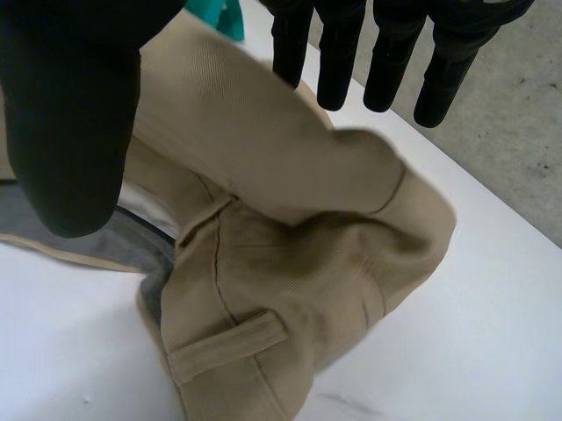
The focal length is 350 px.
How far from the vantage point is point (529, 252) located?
0.468 meters

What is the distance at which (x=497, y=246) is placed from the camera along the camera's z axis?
0.451m

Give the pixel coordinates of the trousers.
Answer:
[290, 253]

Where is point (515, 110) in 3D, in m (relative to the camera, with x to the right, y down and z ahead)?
(0.368, -0.151, 0.530)

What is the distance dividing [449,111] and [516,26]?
14.6cm

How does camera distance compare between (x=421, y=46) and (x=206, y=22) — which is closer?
(x=206, y=22)

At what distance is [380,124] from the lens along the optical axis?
1.972ft

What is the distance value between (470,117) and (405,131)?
10.4 cm

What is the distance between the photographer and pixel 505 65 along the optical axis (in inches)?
20.70

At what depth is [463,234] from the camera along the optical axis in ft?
1.465

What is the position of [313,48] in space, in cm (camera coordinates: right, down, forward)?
(7.5, -34.1, 73.9)

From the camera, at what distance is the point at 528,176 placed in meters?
0.539

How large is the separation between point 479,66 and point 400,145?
0.172m

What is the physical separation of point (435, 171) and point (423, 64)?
0.659 ft

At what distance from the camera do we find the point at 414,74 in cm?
62.1

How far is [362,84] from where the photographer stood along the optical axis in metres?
0.691
